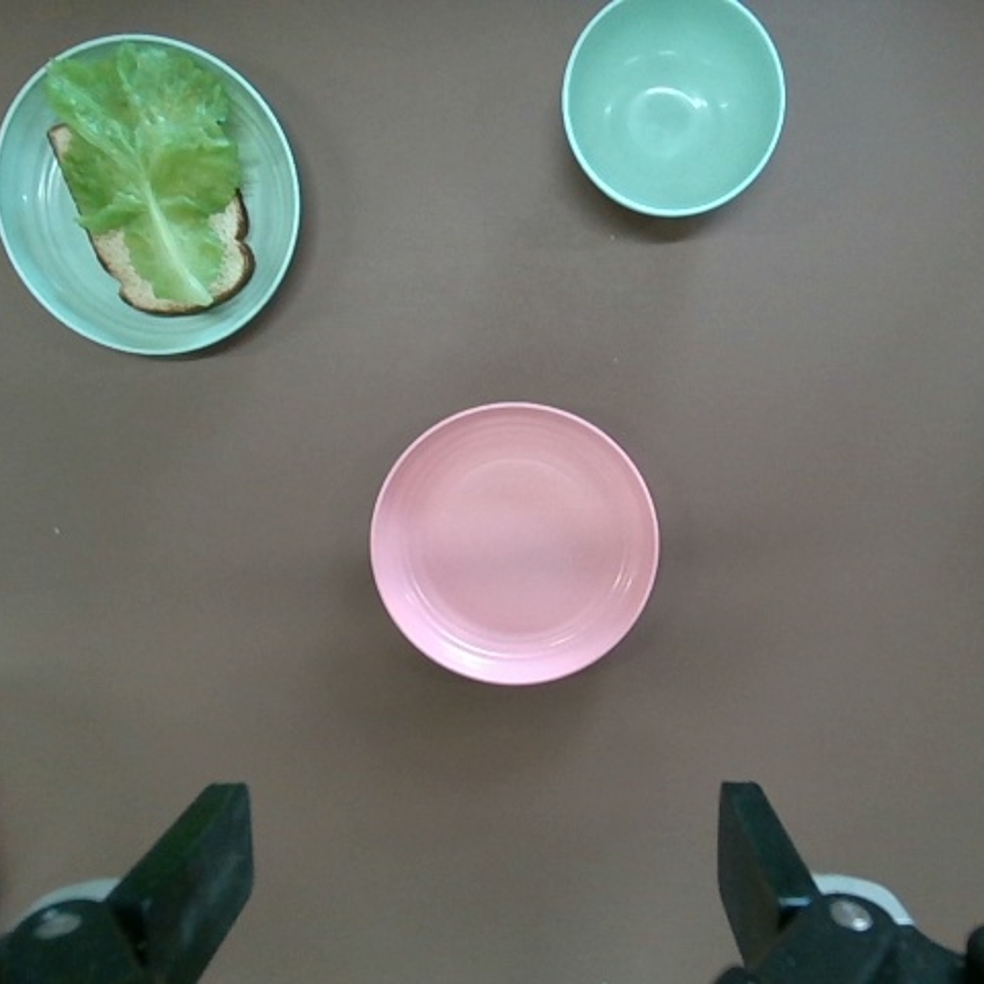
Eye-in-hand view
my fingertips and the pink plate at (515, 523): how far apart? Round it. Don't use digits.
Sixteen inches
